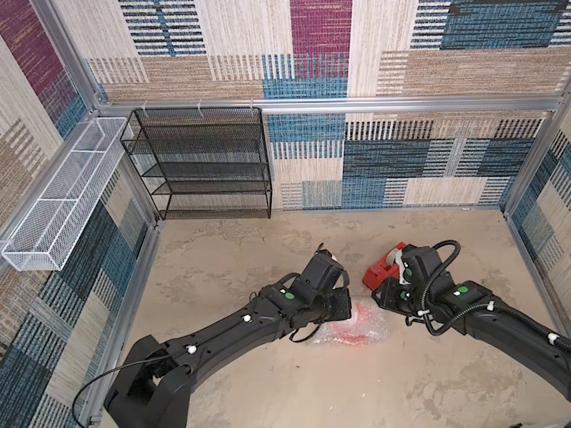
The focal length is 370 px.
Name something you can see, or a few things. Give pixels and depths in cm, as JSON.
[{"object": "white wire mesh basket", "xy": [48, 234], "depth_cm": 72.1}, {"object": "black wire mesh shelf", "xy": [199, 163], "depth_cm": 111.8}]
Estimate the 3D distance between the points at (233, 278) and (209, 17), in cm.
64.5
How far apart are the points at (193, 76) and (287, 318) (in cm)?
66.8
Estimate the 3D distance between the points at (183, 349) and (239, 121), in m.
0.718
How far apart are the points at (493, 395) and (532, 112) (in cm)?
74.5
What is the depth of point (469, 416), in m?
0.829
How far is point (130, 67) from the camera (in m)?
0.884
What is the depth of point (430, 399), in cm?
85.3
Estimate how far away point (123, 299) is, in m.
1.087
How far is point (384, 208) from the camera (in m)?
1.270
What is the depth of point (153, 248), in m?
1.173
